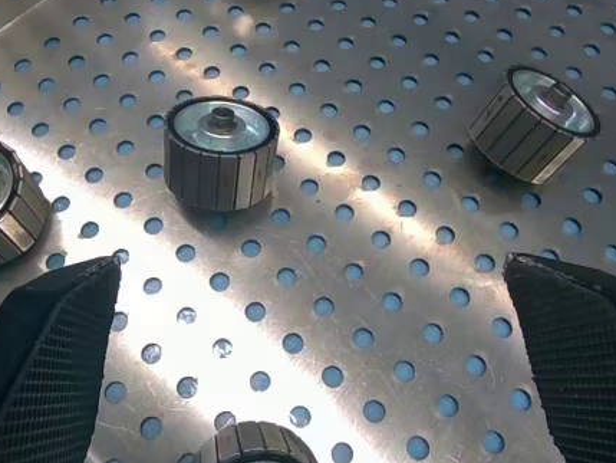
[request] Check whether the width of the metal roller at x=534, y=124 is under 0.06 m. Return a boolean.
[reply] True
